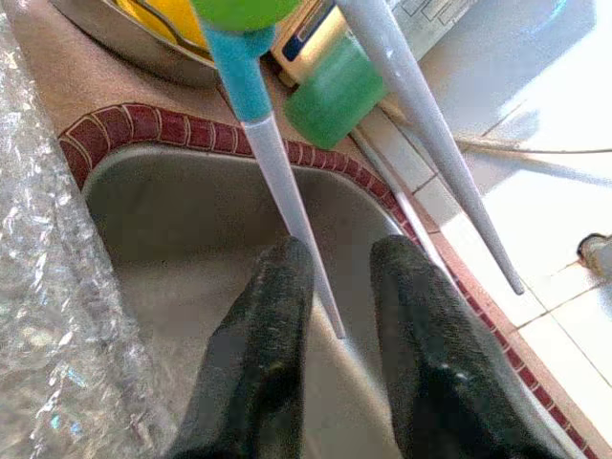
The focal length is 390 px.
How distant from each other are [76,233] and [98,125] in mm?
87

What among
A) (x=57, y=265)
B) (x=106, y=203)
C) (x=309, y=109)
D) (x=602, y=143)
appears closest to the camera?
(x=57, y=265)

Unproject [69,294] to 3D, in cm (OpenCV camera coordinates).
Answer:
(-5.7, 1.7, 9.1)

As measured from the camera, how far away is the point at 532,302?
40.9 centimetres

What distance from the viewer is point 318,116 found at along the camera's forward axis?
329 millimetres

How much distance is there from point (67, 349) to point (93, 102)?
132 mm

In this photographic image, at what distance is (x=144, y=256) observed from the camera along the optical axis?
28.1cm

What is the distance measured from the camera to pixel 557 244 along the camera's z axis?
0.394 m

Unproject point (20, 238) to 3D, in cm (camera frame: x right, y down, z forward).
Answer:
(-6.9, 0.4, 9.2)

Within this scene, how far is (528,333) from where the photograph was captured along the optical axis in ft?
1.346

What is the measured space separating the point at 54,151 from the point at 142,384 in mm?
76

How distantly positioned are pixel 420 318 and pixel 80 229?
0.302 ft

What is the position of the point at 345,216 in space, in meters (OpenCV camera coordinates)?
(0.042, -0.007, 0.401)

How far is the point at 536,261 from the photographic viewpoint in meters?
0.405

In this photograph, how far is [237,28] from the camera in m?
0.063

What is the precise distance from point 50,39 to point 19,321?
0.160 meters

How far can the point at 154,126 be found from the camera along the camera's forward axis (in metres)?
0.203

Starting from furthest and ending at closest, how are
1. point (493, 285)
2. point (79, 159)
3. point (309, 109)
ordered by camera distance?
point (493, 285)
point (309, 109)
point (79, 159)

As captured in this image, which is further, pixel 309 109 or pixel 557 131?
pixel 557 131

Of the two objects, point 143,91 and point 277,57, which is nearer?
point 143,91

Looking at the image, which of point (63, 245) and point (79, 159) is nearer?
point (63, 245)

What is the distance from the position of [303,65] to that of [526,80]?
24.5 centimetres

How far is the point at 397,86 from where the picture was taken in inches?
3.17
